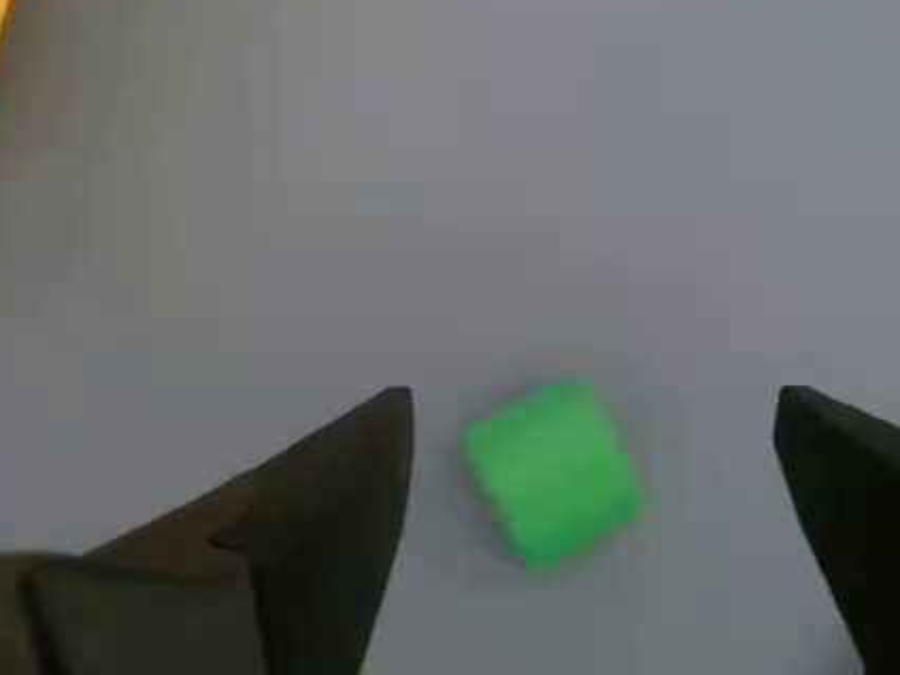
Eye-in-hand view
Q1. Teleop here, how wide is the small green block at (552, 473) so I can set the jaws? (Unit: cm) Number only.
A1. 3.2

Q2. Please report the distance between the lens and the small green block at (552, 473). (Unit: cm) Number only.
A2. 14.5

